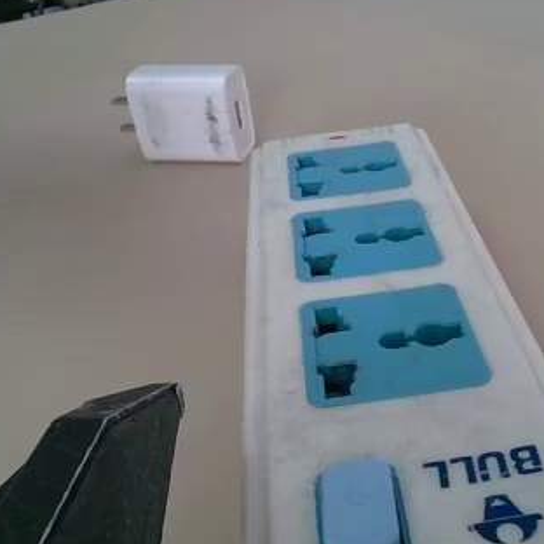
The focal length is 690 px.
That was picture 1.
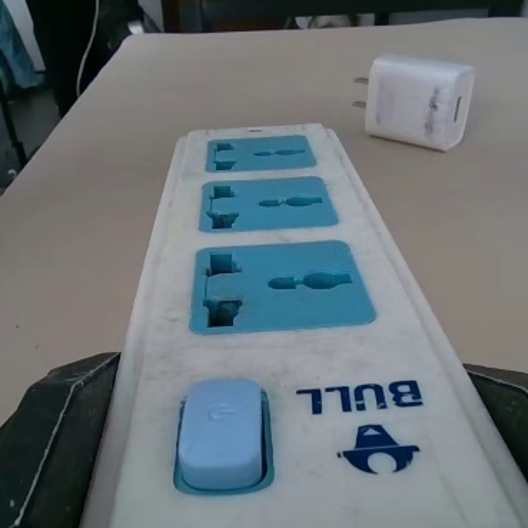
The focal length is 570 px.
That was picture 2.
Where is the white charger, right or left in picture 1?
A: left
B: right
A: left
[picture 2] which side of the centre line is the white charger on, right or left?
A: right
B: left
A: right
